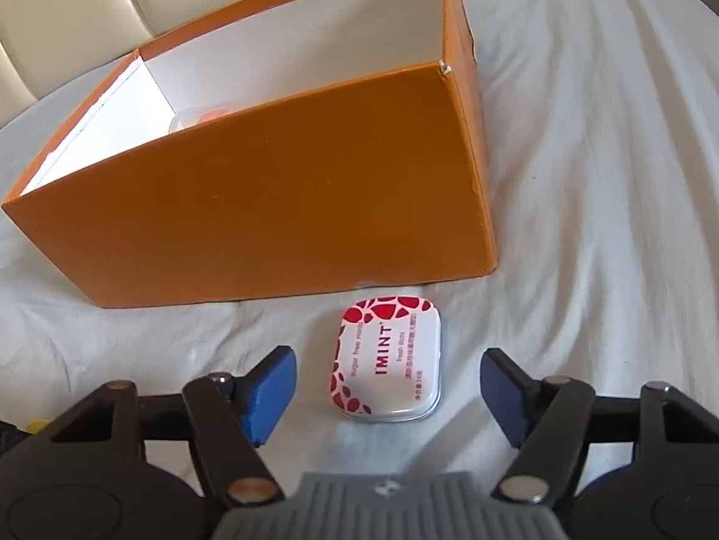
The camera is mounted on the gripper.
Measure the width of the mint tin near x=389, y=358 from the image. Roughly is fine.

5 cm

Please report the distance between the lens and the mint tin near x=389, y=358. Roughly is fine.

19 cm

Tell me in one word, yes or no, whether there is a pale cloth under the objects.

Yes

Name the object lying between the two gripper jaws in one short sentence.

It is a small white and red tin of mints.

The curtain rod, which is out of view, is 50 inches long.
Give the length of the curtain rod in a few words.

50 inches

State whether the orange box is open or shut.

Open

